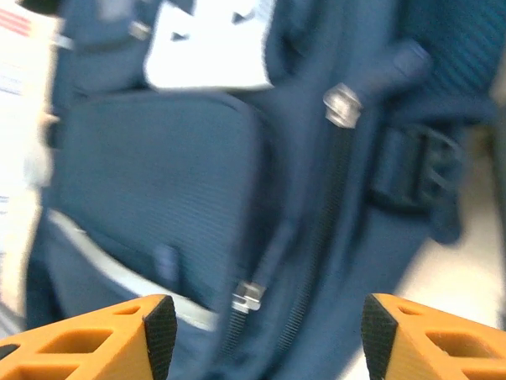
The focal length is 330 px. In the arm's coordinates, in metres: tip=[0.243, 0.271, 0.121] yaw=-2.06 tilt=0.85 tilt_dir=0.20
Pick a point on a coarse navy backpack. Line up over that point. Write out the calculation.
Coarse navy backpack: at (256, 145)
Where the gripper would land: (343, 289)
Error right in the picture: about -0.031 m
Error up in the picture: about 0.060 m
Picture right, in the arm's axes = (cos(yaw), sin(yaw)) = (cos(-2.06), sin(-2.06)) = (-0.470, -0.883)
Picture up, in the arm's axes = (-sin(yaw), cos(yaw)) = (0.883, -0.470)
Move = error right * picture right + error up * picture up = -0.031 * (-0.470, -0.883) + 0.060 * (0.883, -0.470) = (0.068, -0.001) m
New position = tip + move = (0.243, 0.271) + (0.068, -0.001) = (0.311, 0.270) m
Length of the move = sqrt(0.068^2 + (-0.001)^2) = 0.068 m
Lined up to begin with (within 0.02 m)? 0.068 >= 0.02, so no
